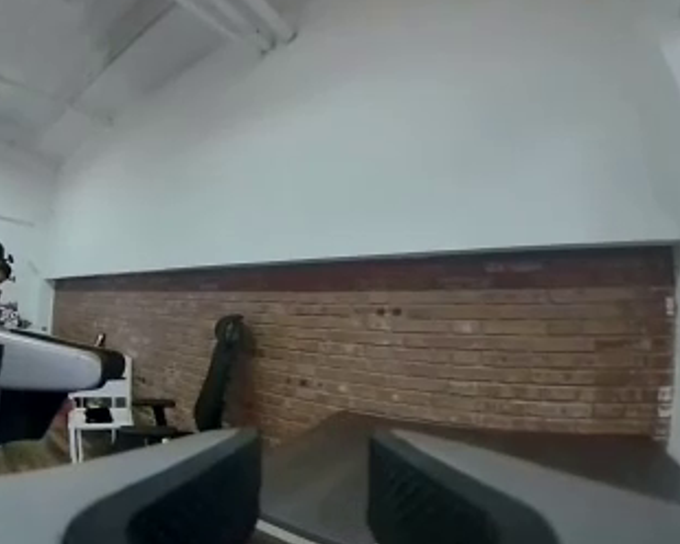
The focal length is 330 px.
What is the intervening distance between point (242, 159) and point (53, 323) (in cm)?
365.2

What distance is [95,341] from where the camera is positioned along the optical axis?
2636mm

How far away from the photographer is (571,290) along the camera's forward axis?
1.08 meters

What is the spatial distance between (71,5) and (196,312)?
2429mm

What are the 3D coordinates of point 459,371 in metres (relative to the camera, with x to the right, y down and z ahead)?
(0.465, 0.385, 1.228)

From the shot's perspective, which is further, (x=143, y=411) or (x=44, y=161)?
(x=44, y=161)

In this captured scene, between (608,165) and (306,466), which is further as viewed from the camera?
(608,165)

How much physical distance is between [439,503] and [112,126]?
12.956ft

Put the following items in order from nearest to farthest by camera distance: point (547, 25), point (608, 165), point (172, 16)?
point (608, 165), point (547, 25), point (172, 16)

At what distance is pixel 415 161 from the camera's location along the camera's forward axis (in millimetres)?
1280

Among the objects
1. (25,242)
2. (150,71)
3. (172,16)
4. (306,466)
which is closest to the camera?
(306,466)

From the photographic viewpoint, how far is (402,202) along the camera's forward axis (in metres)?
1.29

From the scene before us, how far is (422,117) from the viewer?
1284 millimetres

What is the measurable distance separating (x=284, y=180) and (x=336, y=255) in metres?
0.50

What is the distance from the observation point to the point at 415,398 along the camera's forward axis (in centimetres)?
129.0

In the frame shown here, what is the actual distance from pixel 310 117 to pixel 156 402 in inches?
68.94

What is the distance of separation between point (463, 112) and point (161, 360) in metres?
2.32

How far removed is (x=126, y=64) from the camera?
2162 millimetres

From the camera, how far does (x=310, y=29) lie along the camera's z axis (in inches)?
65.47

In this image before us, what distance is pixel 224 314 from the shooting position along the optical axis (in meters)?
1.84

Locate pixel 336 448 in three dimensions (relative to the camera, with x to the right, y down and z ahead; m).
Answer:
(-0.005, 0.570, 0.998)

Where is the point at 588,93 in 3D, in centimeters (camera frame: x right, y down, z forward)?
(92.2, -64.6, 98.1)

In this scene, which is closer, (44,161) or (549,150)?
(549,150)
